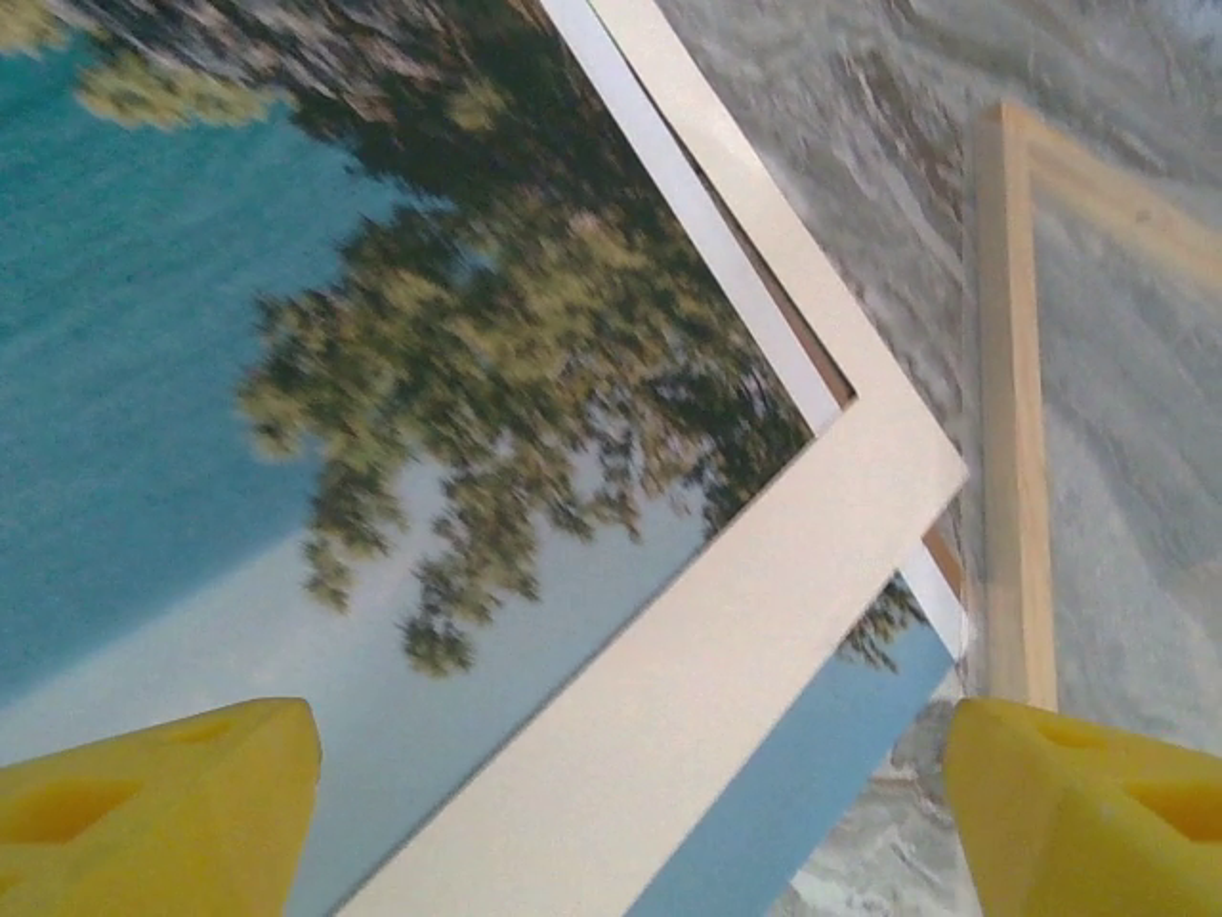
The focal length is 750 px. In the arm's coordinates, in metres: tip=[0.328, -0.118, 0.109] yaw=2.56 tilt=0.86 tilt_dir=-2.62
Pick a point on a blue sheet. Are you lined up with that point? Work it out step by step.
Blue sheet: pixel (821, 784)
Spot straight below the gripper: (444, 718)
Gap right in the picture ≈ 0.109 m
Gap up in the picture ≈ -0.020 m
Picture right, in the arm's axes = (cos(yaw), sin(yaw)) = (cos(2.56), sin(2.56)) = (-0.836, 0.549)
Picture up, in the arm's axes = (-sin(yaw), cos(yaw)) = (-0.549, -0.836)
Move = gap right * picture right + gap up * picture up = 0.109 * (-0.836, 0.549) + (-0.020) * (-0.549, -0.836) = (-0.080, 0.077) m
New position = tip + move = (0.328, -0.118) + (-0.080, 0.077) = (0.248, -0.041) m
Distance to move = sqrt((-0.080)^2 + 0.077^2) = 0.111 m
Lined up (within 0.02 m)? 0.111 >= 0.02, so no
